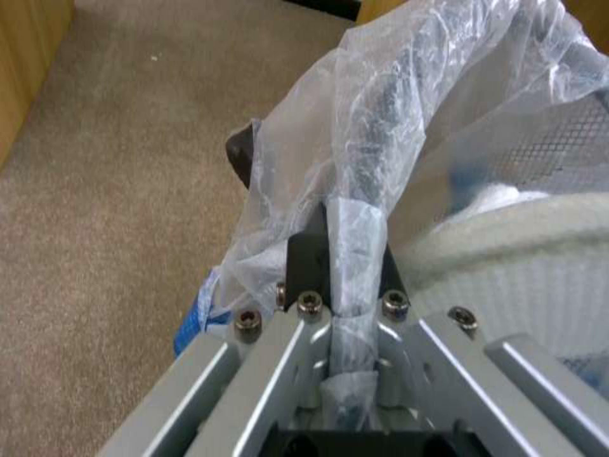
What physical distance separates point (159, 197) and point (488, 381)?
1.658ft

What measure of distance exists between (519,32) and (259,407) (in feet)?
0.485

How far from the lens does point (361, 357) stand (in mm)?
100

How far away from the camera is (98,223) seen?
44.0cm

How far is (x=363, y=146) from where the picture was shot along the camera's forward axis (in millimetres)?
107

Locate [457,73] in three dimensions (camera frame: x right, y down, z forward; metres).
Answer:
(0.060, -0.045, 0.119)

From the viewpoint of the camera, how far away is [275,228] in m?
0.164

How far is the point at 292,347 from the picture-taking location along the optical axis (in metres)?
0.085

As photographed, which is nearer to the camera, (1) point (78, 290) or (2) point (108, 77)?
(1) point (78, 290)

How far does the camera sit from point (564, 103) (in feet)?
0.469

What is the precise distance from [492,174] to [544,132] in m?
0.029

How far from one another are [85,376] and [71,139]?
308mm

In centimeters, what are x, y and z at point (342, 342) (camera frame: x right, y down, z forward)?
(1.3, 2.8, 10.1)

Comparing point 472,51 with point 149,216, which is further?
point 149,216

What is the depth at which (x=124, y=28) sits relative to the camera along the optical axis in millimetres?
690

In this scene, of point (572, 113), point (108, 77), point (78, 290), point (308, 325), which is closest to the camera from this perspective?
point (308, 325)

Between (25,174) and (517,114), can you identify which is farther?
(25,174)

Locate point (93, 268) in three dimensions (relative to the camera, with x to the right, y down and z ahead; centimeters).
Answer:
(-27.6, 3.9, 40.6)

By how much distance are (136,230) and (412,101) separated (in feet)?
1.459

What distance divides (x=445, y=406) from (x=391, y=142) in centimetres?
6.4

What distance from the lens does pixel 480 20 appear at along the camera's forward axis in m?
0.117

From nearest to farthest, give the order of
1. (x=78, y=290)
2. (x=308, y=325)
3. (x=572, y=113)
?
(x=308, y=325), (x=572, y=113), (x=78, y=290)

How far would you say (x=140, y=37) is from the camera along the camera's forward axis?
69.1cm
